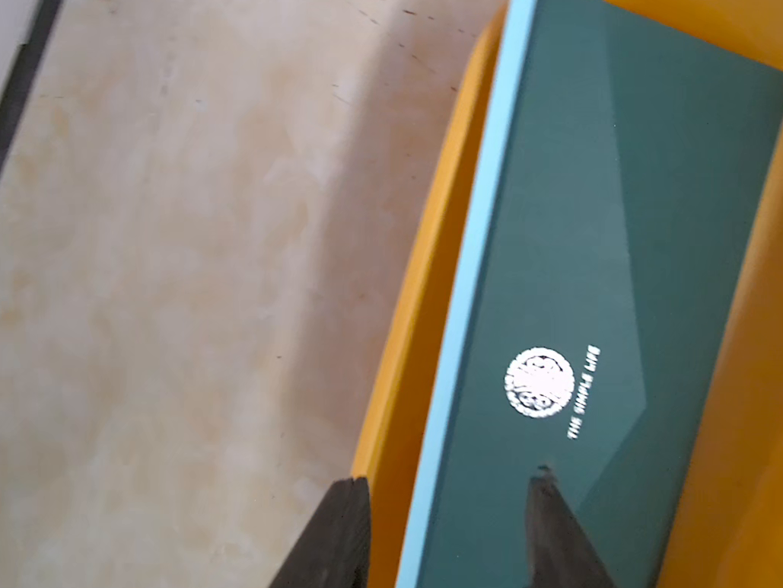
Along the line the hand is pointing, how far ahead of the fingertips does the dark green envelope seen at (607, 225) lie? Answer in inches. 3.0 in
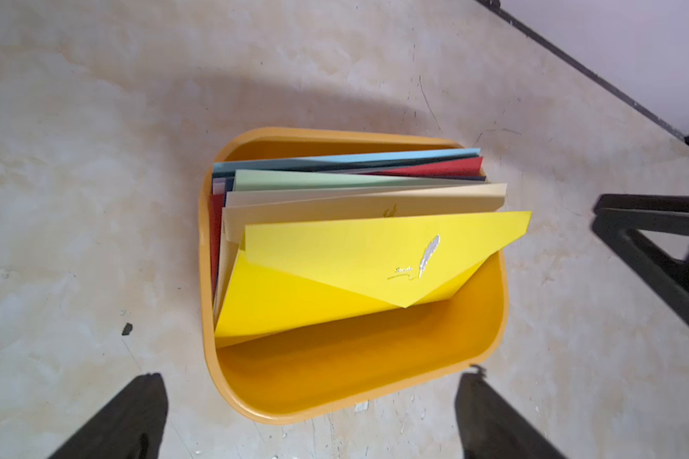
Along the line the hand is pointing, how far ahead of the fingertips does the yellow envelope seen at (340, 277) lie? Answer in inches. 3.9 in
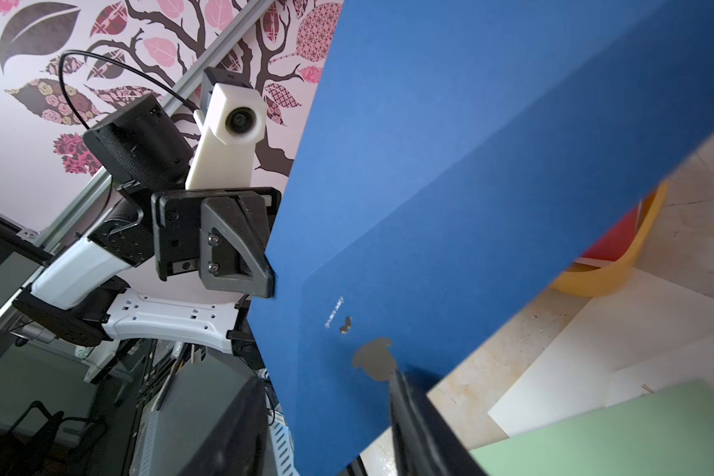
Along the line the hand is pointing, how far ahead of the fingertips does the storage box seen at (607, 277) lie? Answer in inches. 6.8 in
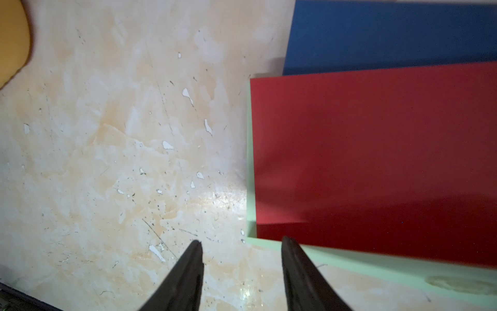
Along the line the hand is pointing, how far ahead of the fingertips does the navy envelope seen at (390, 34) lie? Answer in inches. 1.2 in
